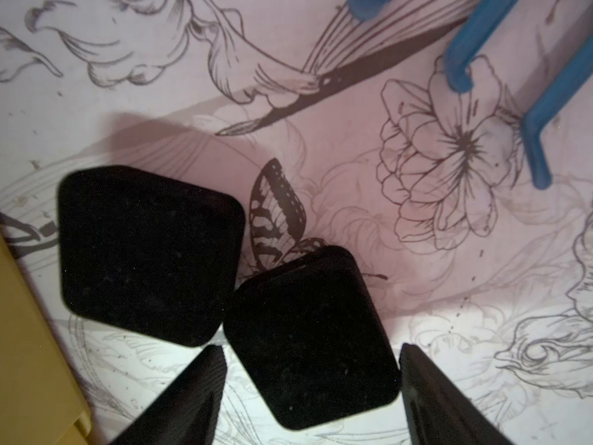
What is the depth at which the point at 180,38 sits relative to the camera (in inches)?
3.47

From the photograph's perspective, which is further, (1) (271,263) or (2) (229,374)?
(2) (229,374)

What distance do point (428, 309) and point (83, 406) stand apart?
0.602ft

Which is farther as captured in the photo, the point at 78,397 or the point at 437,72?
the point at 78,397

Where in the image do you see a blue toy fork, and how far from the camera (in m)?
(565, 91), 0.072 m

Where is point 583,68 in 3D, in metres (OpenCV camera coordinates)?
(0.087, -0.043, 0.070)

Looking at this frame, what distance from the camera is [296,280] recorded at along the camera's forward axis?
8.9 centimetres

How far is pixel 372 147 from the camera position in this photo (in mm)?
90

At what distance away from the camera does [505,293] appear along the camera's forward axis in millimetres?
99

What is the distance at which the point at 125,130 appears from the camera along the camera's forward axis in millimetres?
100

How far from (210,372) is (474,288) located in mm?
106

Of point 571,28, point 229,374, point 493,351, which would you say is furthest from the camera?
point 229,374

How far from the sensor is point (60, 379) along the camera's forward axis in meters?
0.133

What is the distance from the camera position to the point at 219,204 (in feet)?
0.294

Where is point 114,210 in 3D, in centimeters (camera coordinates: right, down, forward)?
(-5.9, -0.4, 8.5)

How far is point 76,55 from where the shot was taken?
94 millimetres

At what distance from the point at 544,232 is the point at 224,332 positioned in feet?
0.415

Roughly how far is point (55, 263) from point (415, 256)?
0.161m
